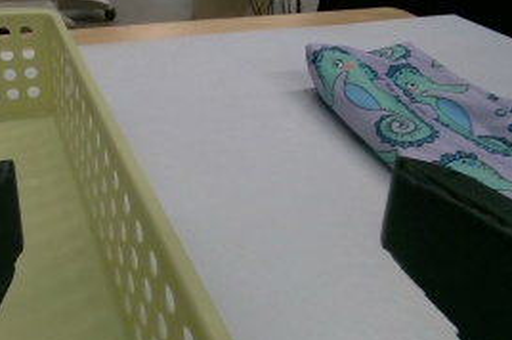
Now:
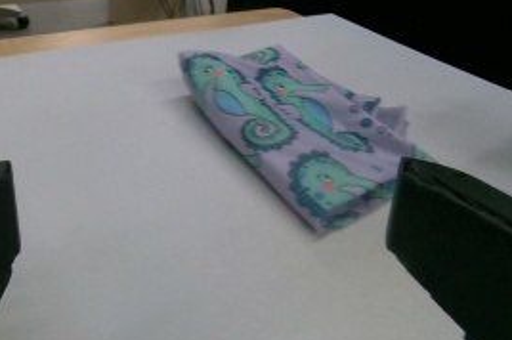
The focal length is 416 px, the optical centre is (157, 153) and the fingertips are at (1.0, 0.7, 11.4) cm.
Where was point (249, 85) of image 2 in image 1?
[381, 80]
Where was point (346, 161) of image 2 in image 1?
[497, 165]
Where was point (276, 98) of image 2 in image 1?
[410, 96]
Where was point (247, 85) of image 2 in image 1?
[379, 80]
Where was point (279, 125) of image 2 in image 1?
[418, 122]
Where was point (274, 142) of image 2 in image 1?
[413, 139]
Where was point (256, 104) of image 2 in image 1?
[391, 100]
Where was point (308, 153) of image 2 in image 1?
[452, 154]
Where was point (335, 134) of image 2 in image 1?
[477, 137]
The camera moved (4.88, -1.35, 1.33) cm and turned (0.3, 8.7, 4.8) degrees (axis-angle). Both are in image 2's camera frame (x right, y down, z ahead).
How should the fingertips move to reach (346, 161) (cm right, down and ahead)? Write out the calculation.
Match in image 1: (497, 165)
Lens distortion: small
Without the rotation = (497, 165) rotated by (-0.3, -8.7, -4.8) degrees = (403, 143)
Parallax in x = 403 - 346 = 57 px
Pixels from centre = 403 - 157 = 246 px
Depth = (focal length * move right - pixels from centre * move ahead) / parallax = (416 * 4.88 - 246 * 1.33) / 57 = (2030.08 - 327.18) / 57 = 1702.9 / 57 = 29.9 cm
Right of the camera = (x - centre x) * depth / focal length = (346 - 157) * 29.9 / 416 = 13.6 cm
Down from the camera = (y - centre y) * depth / focal length = (161 - 153) * 29.9 / 416 = 0.6 cm
From the fingertips = (right, down, depth) - fingertips = (13.6, 0.6, 29.9) - (1.0, 0.7, 11.4) = (12.6, -0.1, 18.5) cm
If I closed now, would that point be between the fingertips? no
